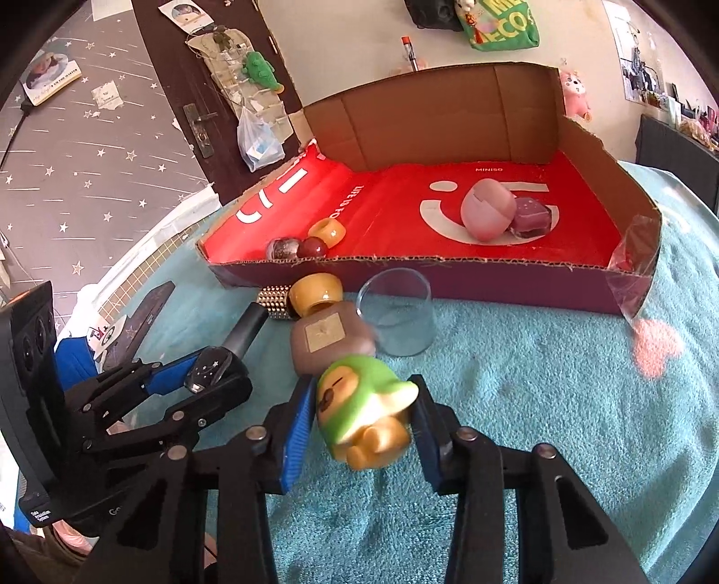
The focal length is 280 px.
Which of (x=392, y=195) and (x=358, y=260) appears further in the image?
(x=392, y=195)

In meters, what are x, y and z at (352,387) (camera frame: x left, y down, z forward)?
(0.003, 0.027, 0.096)

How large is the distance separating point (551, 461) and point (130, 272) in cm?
95.5

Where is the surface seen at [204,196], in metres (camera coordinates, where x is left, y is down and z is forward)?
(0.563, -0.419, 0.816)

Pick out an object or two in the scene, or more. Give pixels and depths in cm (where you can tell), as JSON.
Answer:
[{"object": "amber ring", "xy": [328, 232]}, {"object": "pink egg-shaped case", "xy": [487, 208], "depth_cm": 17.0}, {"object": "amber cap", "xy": [315, 294], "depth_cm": 17.2}, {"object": "purple block", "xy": [530, 215], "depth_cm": 16.7}, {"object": "cardboard tray", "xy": [449, 279], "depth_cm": 14.5}, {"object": "grey-brown bottle", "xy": [330, 342], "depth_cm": 15.2}]

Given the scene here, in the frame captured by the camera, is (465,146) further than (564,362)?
Yes

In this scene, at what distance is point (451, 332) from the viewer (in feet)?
0.497

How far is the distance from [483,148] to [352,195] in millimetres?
187

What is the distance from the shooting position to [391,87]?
265 mm

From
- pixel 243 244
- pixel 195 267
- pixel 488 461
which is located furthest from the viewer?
pixel 195 267

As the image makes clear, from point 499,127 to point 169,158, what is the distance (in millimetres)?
958

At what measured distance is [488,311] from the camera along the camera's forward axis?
15.2cm

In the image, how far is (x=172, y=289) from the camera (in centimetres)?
34.2

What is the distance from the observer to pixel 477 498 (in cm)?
5.1

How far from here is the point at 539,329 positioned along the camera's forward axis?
131mm

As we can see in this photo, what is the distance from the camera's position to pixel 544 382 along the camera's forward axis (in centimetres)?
11.1

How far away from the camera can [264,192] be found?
1.002ft

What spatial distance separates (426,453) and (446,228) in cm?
18.8
